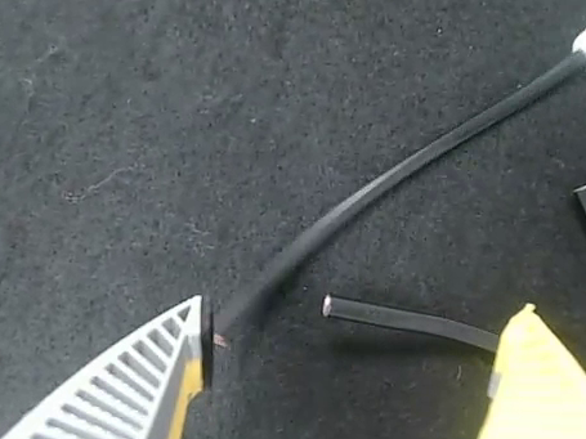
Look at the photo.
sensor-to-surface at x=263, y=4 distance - 168 mm
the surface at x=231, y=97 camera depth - 164 mm
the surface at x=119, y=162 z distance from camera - 159 mm
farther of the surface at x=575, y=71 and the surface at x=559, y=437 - the surface at x=575, y=71
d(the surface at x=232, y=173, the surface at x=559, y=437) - 100 mm
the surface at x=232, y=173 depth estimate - 161 mm
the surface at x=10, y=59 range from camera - 159 mm
